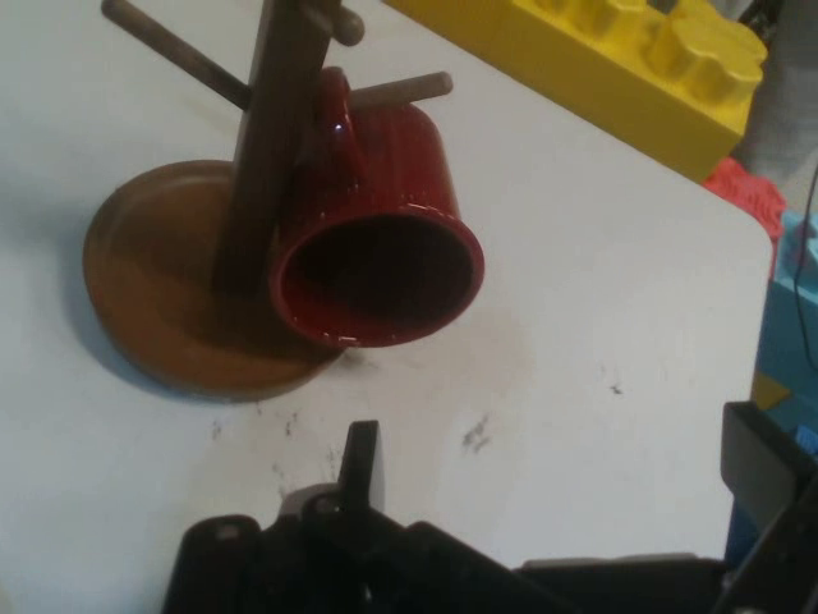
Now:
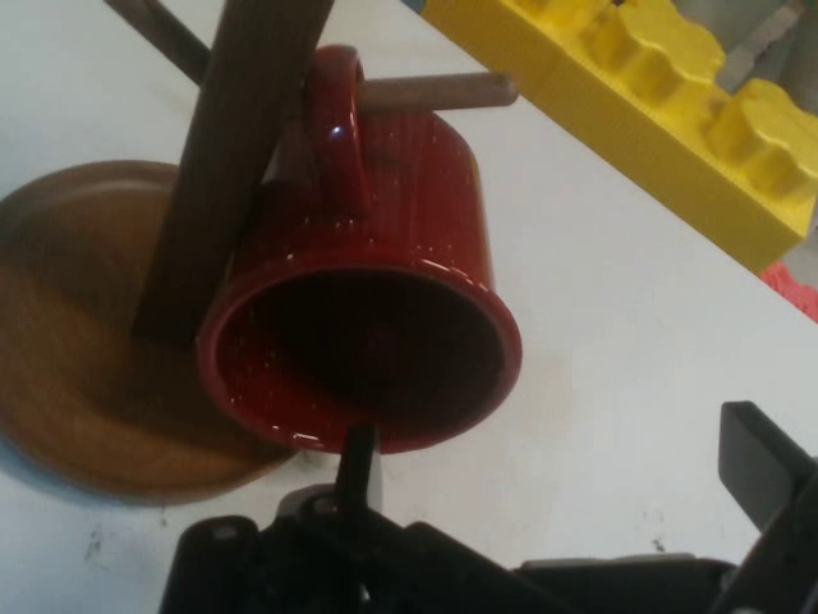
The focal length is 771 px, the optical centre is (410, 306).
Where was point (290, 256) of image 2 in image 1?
[322, 214]
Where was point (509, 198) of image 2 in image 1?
[473, 145]
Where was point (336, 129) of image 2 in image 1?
[338, 126]
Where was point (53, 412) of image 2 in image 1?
[172, 347]
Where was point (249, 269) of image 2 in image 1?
[296, 227]
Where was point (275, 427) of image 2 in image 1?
[325, 334]
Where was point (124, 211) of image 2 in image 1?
[186, 201]
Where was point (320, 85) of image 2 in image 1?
[323, 99]
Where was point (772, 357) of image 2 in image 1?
[702, 240]
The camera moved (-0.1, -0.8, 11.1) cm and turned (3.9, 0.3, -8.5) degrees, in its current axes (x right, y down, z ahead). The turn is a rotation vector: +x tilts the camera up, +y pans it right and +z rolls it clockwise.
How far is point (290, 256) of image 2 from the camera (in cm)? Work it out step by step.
Same point in image 1: (322, 214)
Lens distortion: small
With the camera's turn undone = (322, 214) rotated by (-3.9, -0.3, 8.5) degrees = (329, 254)
Shift in x = 329 - 290 = 39 px
Pixels from centre = 329 - 410 = -81 px
Depth = (focal length * move right - pixels from centre * move ahead) / shift = (771 * (-0.1) - (-81) * 11.1) / 39 = (-77.1 - (-899.1)) / 39 = 822 / 39 = 21.1 cm
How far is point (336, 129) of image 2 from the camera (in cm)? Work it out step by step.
Same point in image 1: (338, 126)
Lens distortion: small
With the camera's turn undone = (338, 126) rotated by (-3.9, -0.3, 8.5) degrees = (358, 172)
Shift in y = 172 - 129 = 43 px
Pixels from centre = 172 - 306 = -134 px
Depth = (focal length * move down - pixels from centre * move ahead) / shift = (771 * (-0.8) - (-134) * 11.1) / 43 = (-616.8 - (-1487.4)) / 43 = 870.6 / 43 = 20.2 cm
